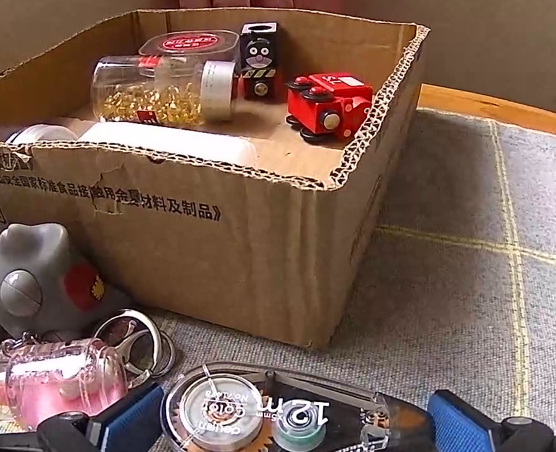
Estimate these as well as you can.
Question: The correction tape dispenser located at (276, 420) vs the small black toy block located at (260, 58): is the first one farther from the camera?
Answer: No

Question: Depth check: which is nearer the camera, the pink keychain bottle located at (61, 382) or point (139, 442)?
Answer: Point (139, 442)

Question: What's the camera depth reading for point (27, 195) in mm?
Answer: 175 mm

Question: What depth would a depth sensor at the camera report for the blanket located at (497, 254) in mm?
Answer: 220 mm

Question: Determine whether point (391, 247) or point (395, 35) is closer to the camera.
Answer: Point (391, 247)

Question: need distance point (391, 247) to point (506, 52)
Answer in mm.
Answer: 1207 mm

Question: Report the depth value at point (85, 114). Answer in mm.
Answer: 335 mm

